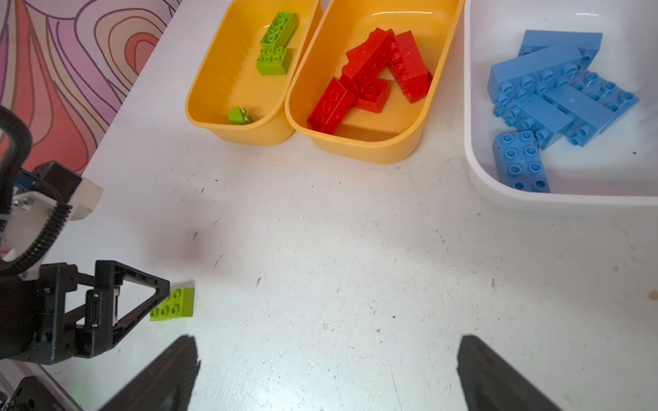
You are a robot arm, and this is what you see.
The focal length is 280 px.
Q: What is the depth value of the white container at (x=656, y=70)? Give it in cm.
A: About 25.3 cm.
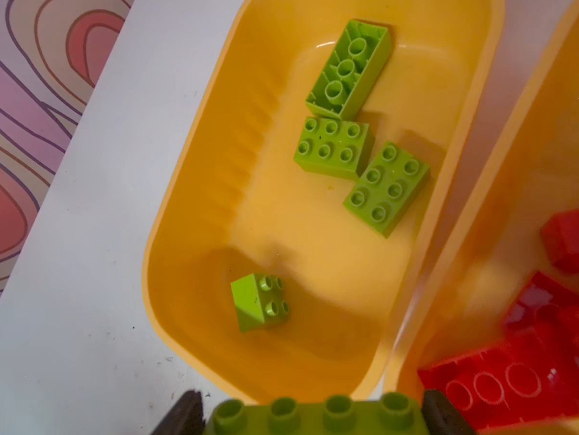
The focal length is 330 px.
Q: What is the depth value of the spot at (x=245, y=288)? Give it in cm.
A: About 21.2 cm.
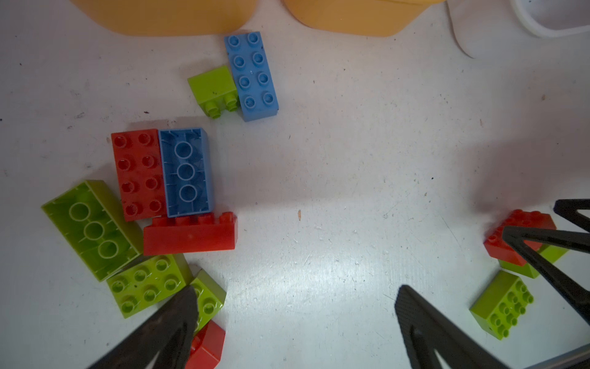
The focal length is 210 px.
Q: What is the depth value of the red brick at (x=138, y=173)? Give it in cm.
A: About 16.0 cm.
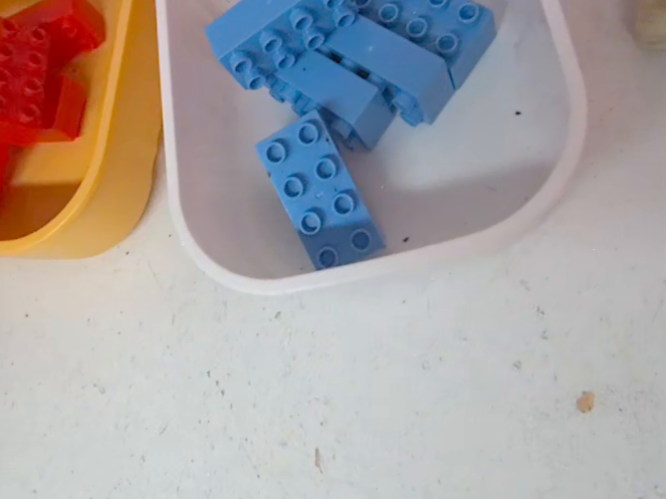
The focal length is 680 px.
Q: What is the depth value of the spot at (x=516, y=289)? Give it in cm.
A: About 29.8 cm.
